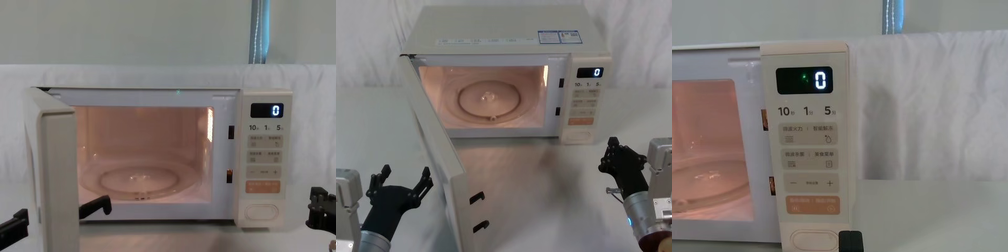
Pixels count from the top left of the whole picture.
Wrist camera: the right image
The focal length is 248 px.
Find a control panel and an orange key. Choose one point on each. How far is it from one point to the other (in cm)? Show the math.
Control panel: at (806, 144), depth ≈ 24.9 cm
Orange key: at (814, 205), depth ≈ 26.9 cm
Difference across the image ≈ 6.6 cm
Depth difference = 26.9 - 24.9 = 2.0 cm
Straight-line distance = √(difference across the image² + depth difference²) = √(6.6² + 2.0²) = 6.9 cm
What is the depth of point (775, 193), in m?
0.269
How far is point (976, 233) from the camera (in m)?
0.350
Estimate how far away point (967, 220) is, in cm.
38.0
